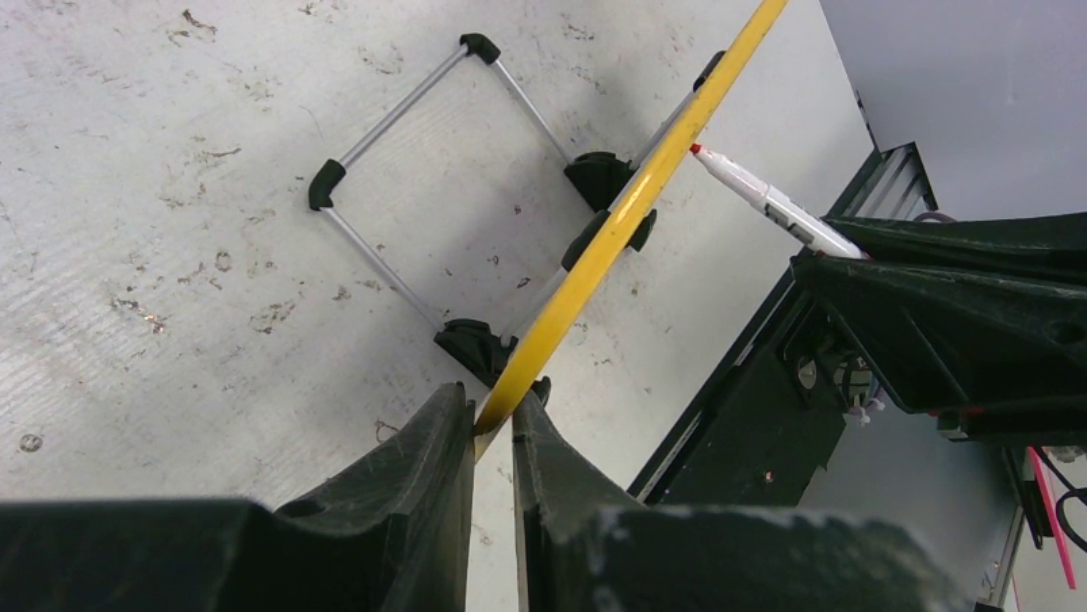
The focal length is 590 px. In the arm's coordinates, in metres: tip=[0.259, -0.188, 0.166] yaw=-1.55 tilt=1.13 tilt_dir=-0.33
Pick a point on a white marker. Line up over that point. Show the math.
White marker: at (818, 236)
Spot straight below the gripper: (306, 400)
Offset right in the picture ≈ 0.129 m
Offset up in the picture ≈ 0.059 m
Picture right, in the arm's axes = (cos(yaw), sin(yaw)) = (cos(-1.55), sin(-1.55)) = (0.021, -1.000)
Picture up, in the arm's axes = (-sin(yaw), cos(yaw)) = (1.000, 0.021)
Move = offset right × picture right + offset up × picture up = 0.129 × (0.021, -1.000) + 0.059 × (1.000, 0.021) = (0.062, -0.128) m
Goal = tip + move = (0.259, -0.188) + (0.062, -0.128) = (0.321, -0.316) m
Distance to move = √(0.062² + (-0.128)²) = 0.142 m
Already lined up (within 0.02 m)? 0.142 ≥ 0.02, so no
